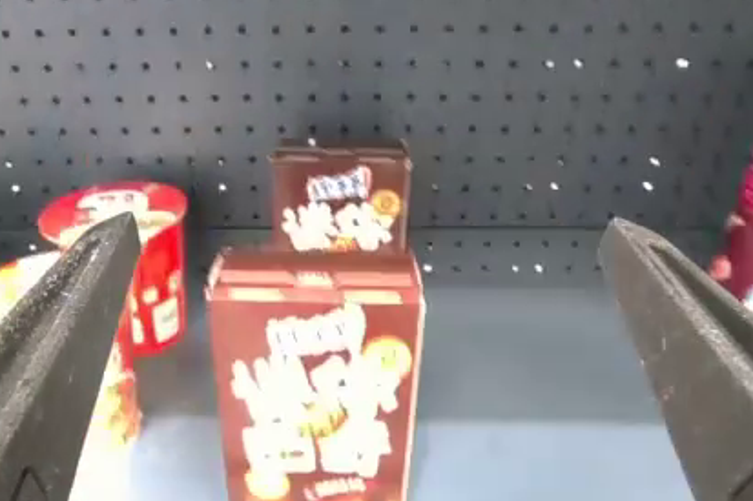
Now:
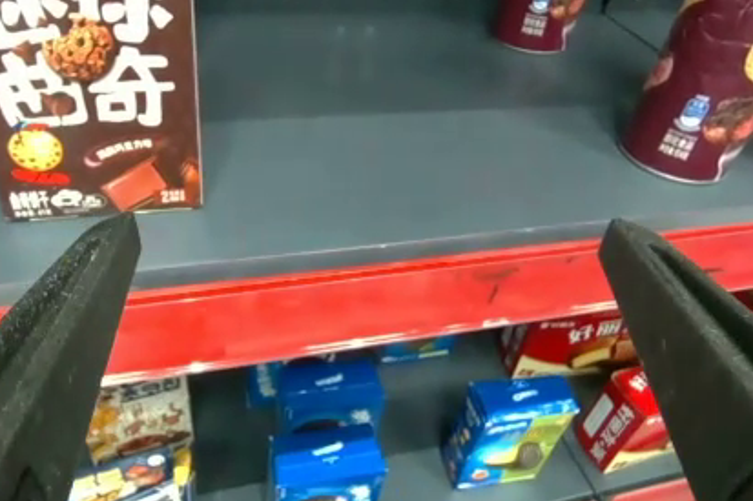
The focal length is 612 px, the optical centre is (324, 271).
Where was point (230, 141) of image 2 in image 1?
[430, 448]
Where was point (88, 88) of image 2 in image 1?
[320, 447]
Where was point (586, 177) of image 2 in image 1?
out of view
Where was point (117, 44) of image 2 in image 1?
[350, 420]
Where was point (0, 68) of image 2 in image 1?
[255, 430]
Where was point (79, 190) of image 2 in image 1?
out of view
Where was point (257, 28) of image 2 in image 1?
[456, 305]
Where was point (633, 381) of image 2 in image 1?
out of view
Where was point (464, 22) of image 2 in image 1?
hidden
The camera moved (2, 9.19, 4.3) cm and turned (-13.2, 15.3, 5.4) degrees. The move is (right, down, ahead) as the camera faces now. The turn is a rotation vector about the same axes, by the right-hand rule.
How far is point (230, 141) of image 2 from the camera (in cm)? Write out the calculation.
Match in image 1: (430, 448)
Lens distortion: small
With the camera's turn undone = (430, 448) rotated by (13.2, -15.3, -5.4) degrees = (273, 298)
Shift in y = 298 - 141 = 157 px
Pixels from centre = 298 - 271 = 27 px
Depth = (focal length · move down - pixels from centre · move ahead) / shift = (612 · 9.19 - 27 · 4.3) / 157 = (5624.28 - 116.1) / 157 = 5508.18 / 157 = 35.1 cm
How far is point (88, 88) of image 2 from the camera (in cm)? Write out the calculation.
Match in image 1: (320, 447)
Lens distortion: small
With the camera's turn undone = (320, 447) rotated by (13.2, -15.3, -5.4) degrees = (165, 312)
Shift in y = 312 - 88 = 224 px
Pixels from centre = 312 - 271 = 41 px
Depth = (focal length · move down - pixels from centre · move ahead) / shift = (612 · 9.19 - 41 · 4.3) / 224 = (5624.28 - 176.3) / 224 = 5447.98 / 224 = 24.3 cm
